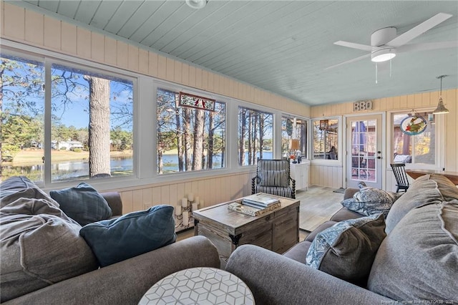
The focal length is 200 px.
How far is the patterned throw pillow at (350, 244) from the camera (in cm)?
83.5
